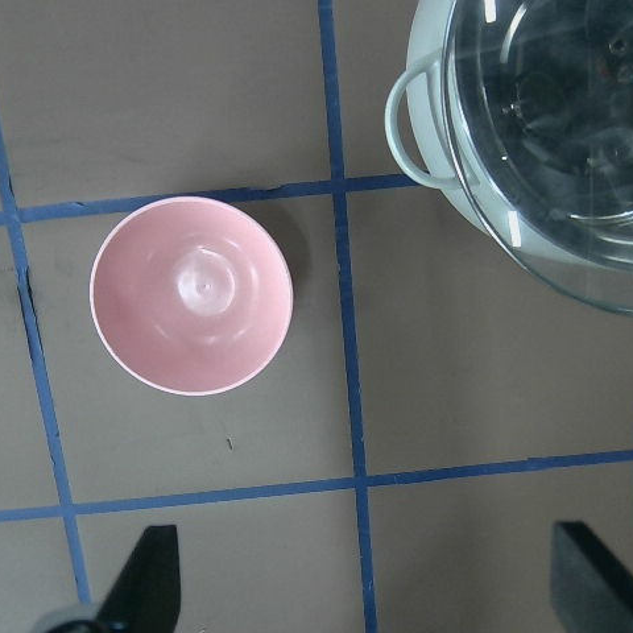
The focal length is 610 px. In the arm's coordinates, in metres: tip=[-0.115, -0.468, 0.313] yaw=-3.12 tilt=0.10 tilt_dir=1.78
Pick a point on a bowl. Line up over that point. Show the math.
Bowl: pixel (191, 284)
Going straight down, the gripper lands at: (321, 309)
Gap right in the picture ≈ -0.096 m
Gap up in the picture ≈ 0.022 m
Picture right, in the arm's axes = (cos(yaw), sin(yaw)) = (cos(-3.12), sin(-3.12)) = (-1.000, -0.022)
Picture up, in the arm's axes = (-sin(yaw), cos(yaw)) = (0.022, -1.000)
Move = gap right × picture right + gap up × picture up = -0.096 × (-1.000, -0.022) + 0.022 × (0.022, -1.000) = (0.096, -0.020) m
Target = tip + move = (-0.115, -0.468) + (0.096, -0.020) = (-0.019, -0.488) m
Distance to move = √(0.096² + (-0.020)²) = 0.098 m
Lined up before the move (within 0.02 m)? 0.098 ≥ 0.02, so no
